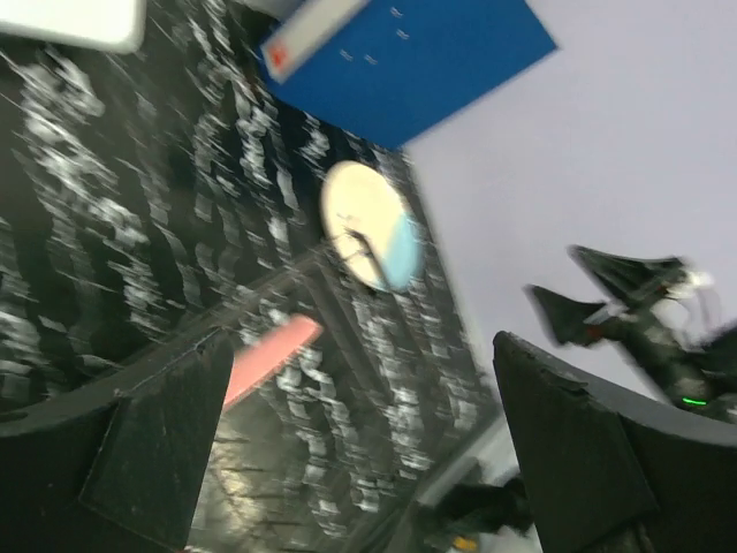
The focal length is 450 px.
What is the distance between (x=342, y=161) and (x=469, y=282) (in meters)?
0.380

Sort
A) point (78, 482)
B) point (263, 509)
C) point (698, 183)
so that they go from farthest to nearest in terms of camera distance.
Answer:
point (698, 183)
point (263, 509)
point (78, 482)

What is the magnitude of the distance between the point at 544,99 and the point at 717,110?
0.254 metres

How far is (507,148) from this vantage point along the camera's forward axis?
0.839 meters

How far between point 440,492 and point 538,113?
0.652 metres

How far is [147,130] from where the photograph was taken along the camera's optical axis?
45.7cm

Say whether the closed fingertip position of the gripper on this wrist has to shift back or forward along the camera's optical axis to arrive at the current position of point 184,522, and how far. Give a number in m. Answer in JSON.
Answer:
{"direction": "back", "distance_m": 0.038}

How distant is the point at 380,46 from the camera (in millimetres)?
565

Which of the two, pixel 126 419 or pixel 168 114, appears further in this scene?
pixel 168 114

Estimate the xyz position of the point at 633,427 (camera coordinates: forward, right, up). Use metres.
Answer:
(0.073, 0.044, -0.024)

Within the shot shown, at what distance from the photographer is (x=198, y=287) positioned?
1.476 ft

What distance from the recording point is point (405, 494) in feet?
1.936

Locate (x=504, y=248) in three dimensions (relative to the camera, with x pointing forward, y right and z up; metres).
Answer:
(0.869, 0.261, 0.063)

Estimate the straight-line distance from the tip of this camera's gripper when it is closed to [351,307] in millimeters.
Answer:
469

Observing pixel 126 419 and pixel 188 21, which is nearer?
pixel 126 419

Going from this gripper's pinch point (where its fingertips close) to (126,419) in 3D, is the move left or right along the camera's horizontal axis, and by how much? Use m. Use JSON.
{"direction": "left", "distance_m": 0.043}

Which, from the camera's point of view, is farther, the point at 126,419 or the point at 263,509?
the point at 263,509

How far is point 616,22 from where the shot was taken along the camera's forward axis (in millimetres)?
708

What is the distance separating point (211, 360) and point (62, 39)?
411 millimetres

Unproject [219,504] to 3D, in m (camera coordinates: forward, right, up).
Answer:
(0.403, -0.137, -0.202)

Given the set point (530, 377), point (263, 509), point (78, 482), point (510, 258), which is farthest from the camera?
point (510, 258)

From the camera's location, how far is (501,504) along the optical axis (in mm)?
568

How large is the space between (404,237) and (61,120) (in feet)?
1.624

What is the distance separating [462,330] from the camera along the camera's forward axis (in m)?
0.831

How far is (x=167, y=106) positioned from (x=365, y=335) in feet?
1.205

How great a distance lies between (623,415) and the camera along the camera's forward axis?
0.080m

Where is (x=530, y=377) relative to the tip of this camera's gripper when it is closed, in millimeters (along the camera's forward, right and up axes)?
(-31, 44, -6)
